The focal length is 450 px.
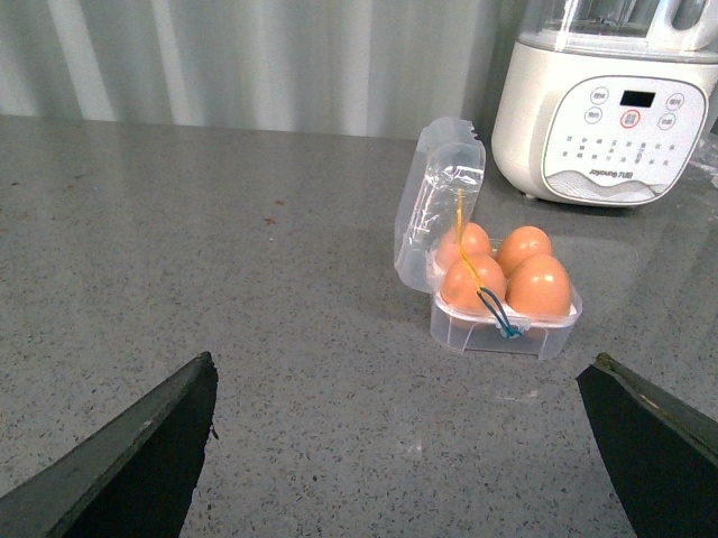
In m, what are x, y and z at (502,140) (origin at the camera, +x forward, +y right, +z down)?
(0.555, 0.179, -0.168)

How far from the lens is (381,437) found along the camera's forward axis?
24.4 centimetres

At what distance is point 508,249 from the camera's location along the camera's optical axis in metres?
0.33

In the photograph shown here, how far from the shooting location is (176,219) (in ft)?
1.48

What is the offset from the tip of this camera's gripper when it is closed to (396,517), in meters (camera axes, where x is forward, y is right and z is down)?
(0.105, 0.009, 0.091)

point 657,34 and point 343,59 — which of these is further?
point 343,59

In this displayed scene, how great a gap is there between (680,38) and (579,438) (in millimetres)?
436

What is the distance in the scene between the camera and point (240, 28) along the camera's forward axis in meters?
0.67

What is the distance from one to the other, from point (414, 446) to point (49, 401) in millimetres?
206

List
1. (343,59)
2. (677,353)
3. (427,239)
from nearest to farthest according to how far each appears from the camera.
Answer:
1. (427,239)
2. (677,353)
3. (343,59)

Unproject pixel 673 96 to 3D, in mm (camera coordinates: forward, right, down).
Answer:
(435, 310, -176)

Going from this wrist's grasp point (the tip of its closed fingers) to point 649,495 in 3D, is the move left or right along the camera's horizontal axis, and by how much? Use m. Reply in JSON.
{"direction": "right", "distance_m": 0.045}

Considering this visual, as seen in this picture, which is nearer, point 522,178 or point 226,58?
point 522,178

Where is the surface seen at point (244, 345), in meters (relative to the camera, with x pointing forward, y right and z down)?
(0.299, -0.076, 0.047)

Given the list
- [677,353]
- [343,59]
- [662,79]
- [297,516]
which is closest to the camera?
[297,516]

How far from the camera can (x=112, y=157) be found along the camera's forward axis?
1.969 ft

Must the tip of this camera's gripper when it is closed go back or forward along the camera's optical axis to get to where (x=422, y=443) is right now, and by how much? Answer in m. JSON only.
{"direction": "forward", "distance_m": 0.141}

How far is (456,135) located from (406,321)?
0.448 ft

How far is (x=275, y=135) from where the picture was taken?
2.401 ft

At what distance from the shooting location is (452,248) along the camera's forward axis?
0.28m

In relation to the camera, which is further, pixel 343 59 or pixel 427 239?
pixel 343 59

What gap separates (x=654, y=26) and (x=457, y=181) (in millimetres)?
384

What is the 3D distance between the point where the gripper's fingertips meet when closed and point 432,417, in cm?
17.1

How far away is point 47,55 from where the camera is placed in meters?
0.69

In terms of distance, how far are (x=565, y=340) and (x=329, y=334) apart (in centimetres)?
16.2

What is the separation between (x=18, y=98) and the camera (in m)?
0.73

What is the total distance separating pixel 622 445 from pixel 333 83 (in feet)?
2.35
